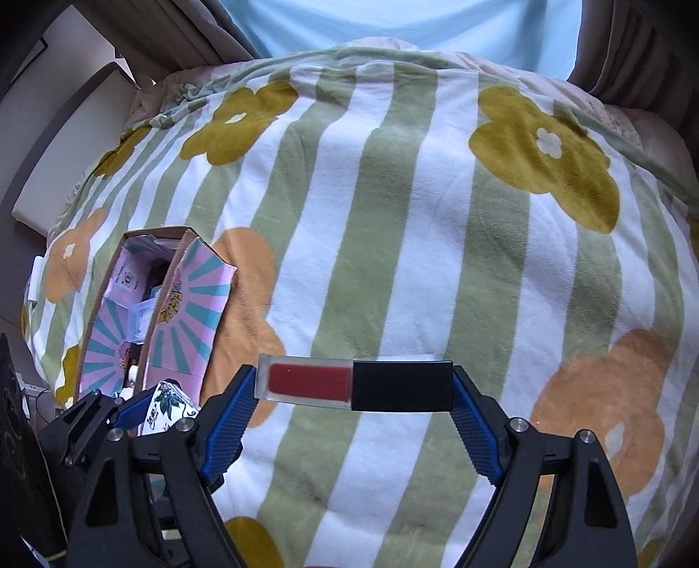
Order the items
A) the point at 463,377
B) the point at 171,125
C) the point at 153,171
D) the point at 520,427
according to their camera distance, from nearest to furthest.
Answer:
1. the point at 520,427
2. the point at 463,377
3. the point at 153,171
4. the point at 171,125

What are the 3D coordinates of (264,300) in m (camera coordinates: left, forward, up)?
(0.104, 0.320, -0.004)

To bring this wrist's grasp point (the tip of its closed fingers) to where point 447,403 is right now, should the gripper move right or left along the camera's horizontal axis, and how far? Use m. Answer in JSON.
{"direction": "right", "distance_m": 0.041}

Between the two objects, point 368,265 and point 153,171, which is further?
point 153,171

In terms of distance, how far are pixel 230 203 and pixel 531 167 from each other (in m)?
0.440

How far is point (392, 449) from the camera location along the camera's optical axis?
0.240 meters

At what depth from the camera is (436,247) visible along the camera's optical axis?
284 millimetres

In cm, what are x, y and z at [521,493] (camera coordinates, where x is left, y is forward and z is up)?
(-4.7, 4.6, -5.3)

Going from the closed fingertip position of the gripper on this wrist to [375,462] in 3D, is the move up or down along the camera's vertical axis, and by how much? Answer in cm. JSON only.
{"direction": "down", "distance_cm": 13.5}

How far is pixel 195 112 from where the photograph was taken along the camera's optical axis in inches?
20.18

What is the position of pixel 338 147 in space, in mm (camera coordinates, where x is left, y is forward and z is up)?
(13, 333, 208)

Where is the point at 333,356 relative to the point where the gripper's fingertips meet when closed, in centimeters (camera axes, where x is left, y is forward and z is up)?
(1.7, 16.0, -2.9)

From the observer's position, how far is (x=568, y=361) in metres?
0.216

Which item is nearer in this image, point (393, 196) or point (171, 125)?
point (393, 196)

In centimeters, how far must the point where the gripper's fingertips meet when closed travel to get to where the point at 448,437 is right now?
18.3

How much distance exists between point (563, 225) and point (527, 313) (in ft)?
0.401

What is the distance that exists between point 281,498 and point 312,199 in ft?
1.232

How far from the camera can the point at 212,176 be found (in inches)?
15.23

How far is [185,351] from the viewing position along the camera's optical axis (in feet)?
0.869

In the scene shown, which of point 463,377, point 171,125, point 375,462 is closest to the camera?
point 463,377

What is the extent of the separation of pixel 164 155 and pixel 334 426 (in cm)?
66.4

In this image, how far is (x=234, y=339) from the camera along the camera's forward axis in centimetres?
30.9

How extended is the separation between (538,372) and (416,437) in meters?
0.149

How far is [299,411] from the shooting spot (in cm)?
27.2

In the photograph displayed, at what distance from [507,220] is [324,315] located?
0.788ft

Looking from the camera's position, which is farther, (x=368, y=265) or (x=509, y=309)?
(x=368, y=265)

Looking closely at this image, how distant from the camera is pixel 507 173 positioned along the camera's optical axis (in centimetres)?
26.9
